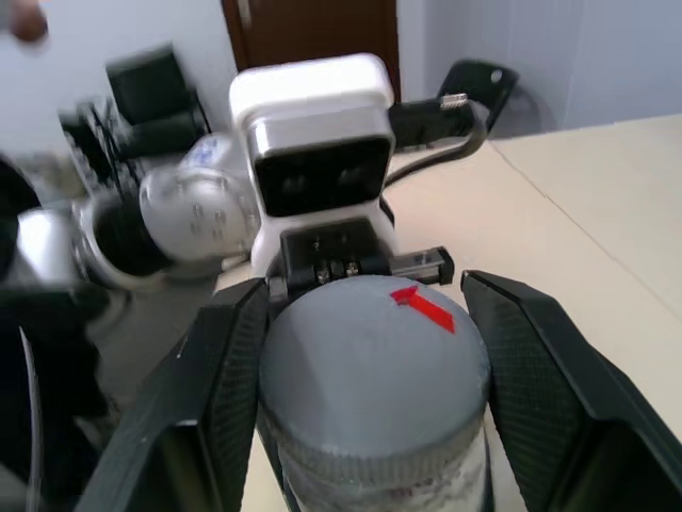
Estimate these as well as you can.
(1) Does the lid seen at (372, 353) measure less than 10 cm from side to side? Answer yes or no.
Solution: yes
